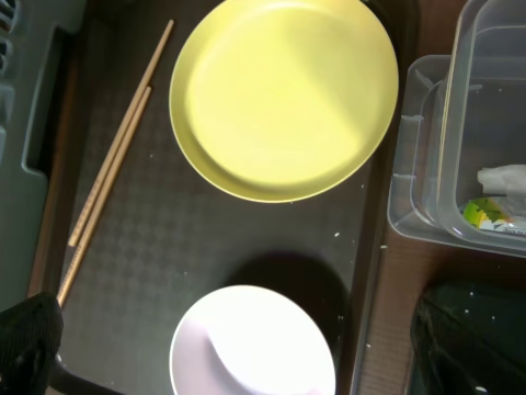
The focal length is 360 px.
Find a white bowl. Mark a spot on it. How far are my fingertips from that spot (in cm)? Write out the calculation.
Where the fingertips would meet: at (230, 326), depth ≈ 9.5 cm
White bowl: at (250, 349), depth ≈ 29.2 cm
Forward = object depth - fingertip depth = 29.2 - 9.5 = 19.7 cm
Right of the fingertips ≈ 1.6 cm
Down from the fingertips ≈ 9.2 cm
Distance = sqrt(forward^2 + right^2 + down^2) = sqrt(19.7^2 + 1.6^2 + 9.2^2) = 21.8 cm
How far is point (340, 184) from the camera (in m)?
0.285
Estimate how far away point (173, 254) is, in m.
0.324
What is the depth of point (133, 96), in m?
0.348
